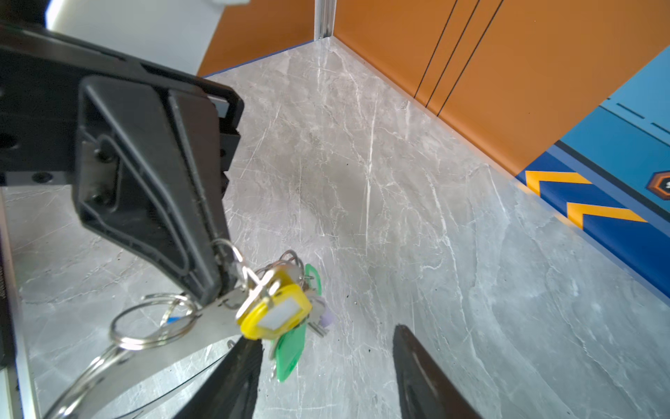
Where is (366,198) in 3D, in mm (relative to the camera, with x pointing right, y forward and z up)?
(67, 399, 7)

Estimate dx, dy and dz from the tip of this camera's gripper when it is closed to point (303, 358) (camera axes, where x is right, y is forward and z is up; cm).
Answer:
(-2.7, 18.4, -12.2)

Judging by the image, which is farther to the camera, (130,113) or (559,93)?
(559,93)

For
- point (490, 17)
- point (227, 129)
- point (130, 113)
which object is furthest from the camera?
point (490, 17)

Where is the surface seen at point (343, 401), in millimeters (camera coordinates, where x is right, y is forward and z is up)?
(19, 262, -208)

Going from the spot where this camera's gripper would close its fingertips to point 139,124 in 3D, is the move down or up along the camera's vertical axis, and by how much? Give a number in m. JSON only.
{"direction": "up", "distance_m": 0.077}

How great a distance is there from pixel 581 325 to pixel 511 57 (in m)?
0.401

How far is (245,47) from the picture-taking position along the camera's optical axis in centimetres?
58.9

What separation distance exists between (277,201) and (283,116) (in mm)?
191

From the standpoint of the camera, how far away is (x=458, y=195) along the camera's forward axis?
0.421 metres

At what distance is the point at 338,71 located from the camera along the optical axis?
0.574 metres

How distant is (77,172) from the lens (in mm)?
96

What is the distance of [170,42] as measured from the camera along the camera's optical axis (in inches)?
4.09

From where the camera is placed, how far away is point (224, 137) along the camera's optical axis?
14.2 centimetres

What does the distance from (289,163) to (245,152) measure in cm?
8.2

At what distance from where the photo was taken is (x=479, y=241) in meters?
0.379

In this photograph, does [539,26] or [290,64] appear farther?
[290,64]

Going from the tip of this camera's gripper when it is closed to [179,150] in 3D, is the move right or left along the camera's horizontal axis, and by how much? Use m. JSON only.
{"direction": "left", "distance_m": 0.056}

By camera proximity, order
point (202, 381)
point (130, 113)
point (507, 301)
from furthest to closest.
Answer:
point (507, 301), point (202, 381), point (130, 113)

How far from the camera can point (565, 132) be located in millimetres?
391

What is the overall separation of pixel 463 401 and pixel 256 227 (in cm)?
32.7

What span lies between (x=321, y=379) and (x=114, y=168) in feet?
0.917

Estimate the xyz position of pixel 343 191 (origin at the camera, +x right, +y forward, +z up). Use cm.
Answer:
(2.8, 40.2, 1.8)

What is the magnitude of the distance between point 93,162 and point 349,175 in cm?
35.4

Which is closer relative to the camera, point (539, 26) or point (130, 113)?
point (130, 113)

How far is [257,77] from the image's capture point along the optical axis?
0.533 metres

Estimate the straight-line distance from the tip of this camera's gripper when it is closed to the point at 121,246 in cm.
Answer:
9.3
